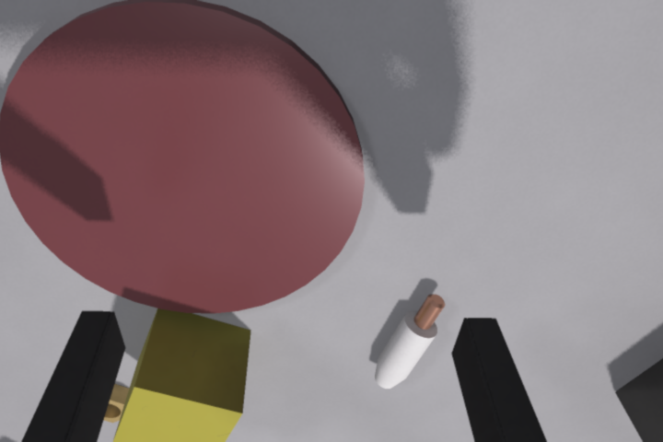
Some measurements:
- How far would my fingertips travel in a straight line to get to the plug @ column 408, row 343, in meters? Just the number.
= 0.054
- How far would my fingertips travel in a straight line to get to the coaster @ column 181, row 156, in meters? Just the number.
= 0.049
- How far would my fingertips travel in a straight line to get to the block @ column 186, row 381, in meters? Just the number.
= 0.044
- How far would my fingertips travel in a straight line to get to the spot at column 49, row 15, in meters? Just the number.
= 0.085
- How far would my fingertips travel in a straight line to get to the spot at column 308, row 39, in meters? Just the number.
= 0.064
